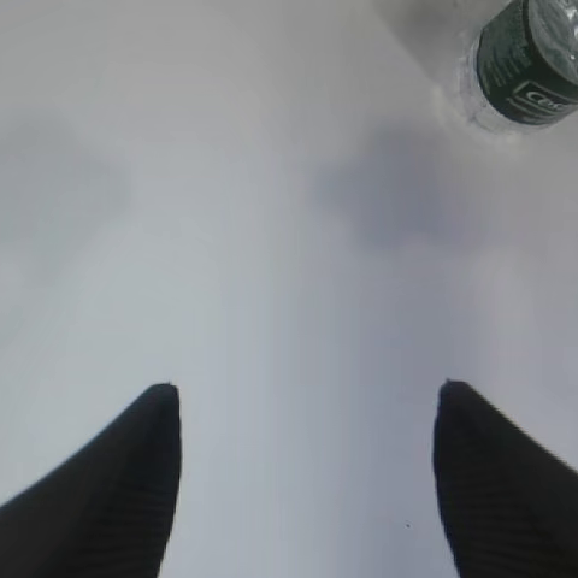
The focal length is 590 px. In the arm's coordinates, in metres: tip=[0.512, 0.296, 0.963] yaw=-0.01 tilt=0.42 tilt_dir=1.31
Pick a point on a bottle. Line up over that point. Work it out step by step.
Bottle: pixel (547, 57)
Where the gripper would land: (262, 343)
Offset right in the image ≈ 0.110 m
Offset up in the image ≈ 0.123 m
Image right, in the arm's axes = (cos(yaw), sin(yaw)) = (cos(-0.01), sin(-0.01)) = (1.000, -0.010)
Image up, in the arm's axes = (-sin(yaw), cos(yaw)) = (0.010, 1.000)
Move = offset right · image right + offset up · image up = 0.110 · (1.000, -0.010) + 0.123 · (0.010, 1.000) = (0.111, 0.122) m
Goal = tip + move = (0.512, 0.296) + (0.111, 0.122) = (0.623, 0.418) m
Distance to move = √(0.111² + 0.122²) = 0.165 m
Lined up before the move (within 0.02 m)? 0.165 ≥ 0.02, so no
